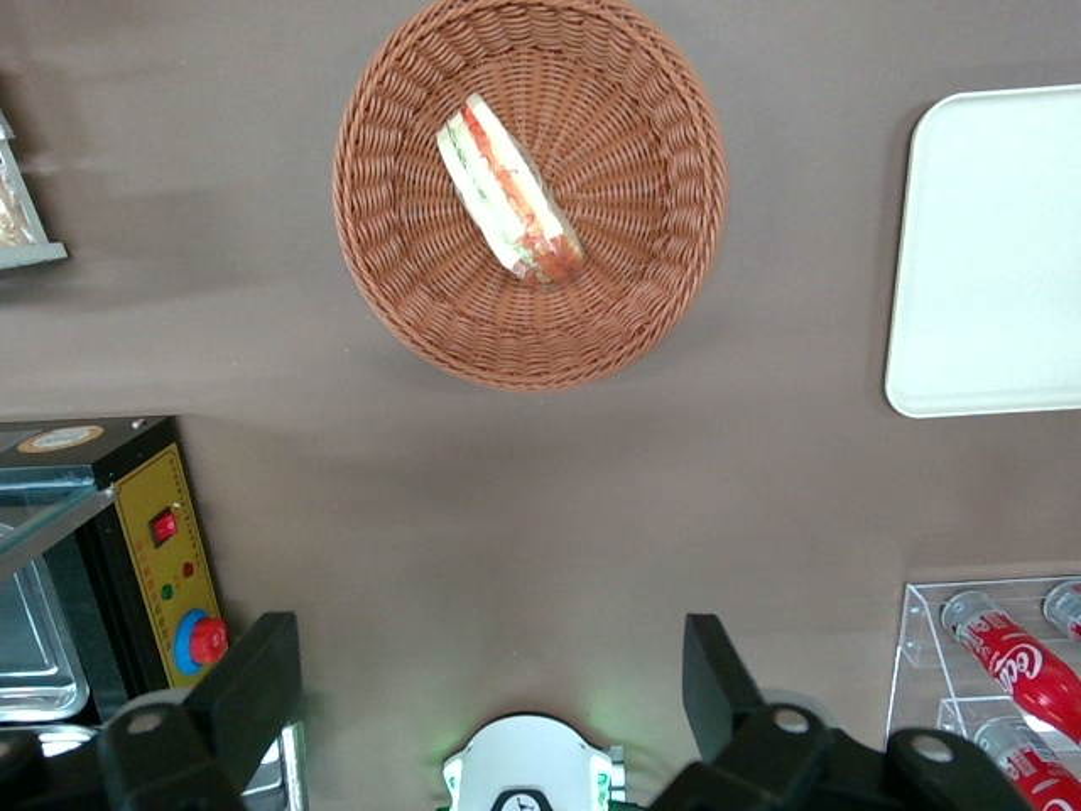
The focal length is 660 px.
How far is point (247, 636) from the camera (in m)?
0.133
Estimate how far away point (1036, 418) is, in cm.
59.4
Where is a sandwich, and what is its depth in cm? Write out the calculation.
Pixel: (507, 191)
Edge pixels: (470, 216), (537, 174)
Span in the image = sqrt((537 - 470)^2 + (216 - 174)^2) = 79 px
Actual span ≈ 5.6 cm
Distance from the camera = focal length * actual span / span in the image = 660 * 5.6 / 79 = 46.8 cm
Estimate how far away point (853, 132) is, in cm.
51.8
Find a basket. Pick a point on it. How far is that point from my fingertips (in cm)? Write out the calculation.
Where the fingertips would meet: pixel (496, 624), depth ≈ 16.3 cm
Basket: pixel (406, 323), depth ≈ 52.5 cm
Forward = object depth - fingertip depth = 52.5 - 16.3 = 36.2 cm
Right of the fingertips ≈ -9.9 cm
Down from the fingertips ≈ -12.5 cm
Distance = sqrt(forward^2 + right^2 + down^2) = sqrt(36.2^2 + (-9.9)^2 + (-12.5)^2) = 39.6 cm
